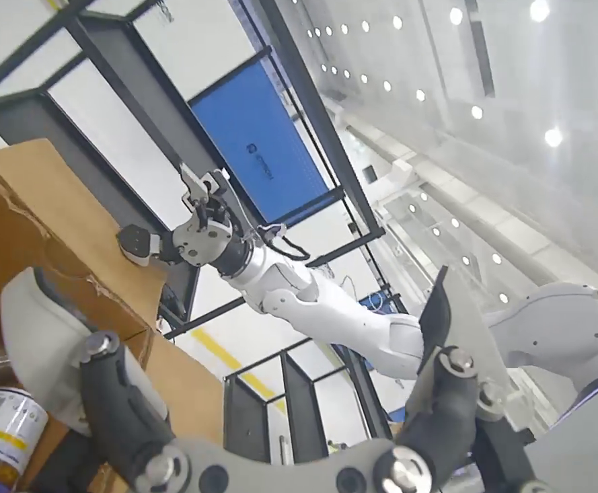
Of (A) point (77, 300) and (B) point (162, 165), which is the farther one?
(B) point (162, 165)

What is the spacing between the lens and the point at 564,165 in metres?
4.488

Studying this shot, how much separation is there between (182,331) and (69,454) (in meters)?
1.019

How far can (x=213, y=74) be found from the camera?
254.6 centimetres

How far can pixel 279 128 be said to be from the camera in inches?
111.04

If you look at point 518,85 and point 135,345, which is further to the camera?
point 518,85

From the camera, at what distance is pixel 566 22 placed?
11.365 feet

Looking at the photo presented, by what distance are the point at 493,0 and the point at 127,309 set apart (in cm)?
540.7

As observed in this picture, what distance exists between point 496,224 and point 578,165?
140.6 cm

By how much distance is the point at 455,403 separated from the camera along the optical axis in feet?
0.236

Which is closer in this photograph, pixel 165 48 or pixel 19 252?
pixel 19 252

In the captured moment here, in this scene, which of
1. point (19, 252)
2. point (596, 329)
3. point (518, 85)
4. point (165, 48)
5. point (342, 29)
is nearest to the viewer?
point (19, 252)

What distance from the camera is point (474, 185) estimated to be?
234.94 inches

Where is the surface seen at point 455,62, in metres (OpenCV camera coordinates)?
(2.362, -2.777, 4.919)

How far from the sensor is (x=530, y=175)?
4.993 meters

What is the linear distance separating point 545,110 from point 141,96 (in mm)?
5274

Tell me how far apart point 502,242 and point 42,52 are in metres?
6.076

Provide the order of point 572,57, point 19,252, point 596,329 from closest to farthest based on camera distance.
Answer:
point 19,252 < point 596,329 < point 572,57

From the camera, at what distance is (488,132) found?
521.2 centimetres

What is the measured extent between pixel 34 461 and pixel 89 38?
69.8 centimetres

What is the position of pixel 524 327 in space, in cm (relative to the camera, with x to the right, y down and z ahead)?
(31.5, 11.2, 44.9)

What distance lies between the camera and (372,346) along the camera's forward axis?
506 mm

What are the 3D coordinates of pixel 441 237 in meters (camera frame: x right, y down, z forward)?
(2.729, -0.179, 6.262)
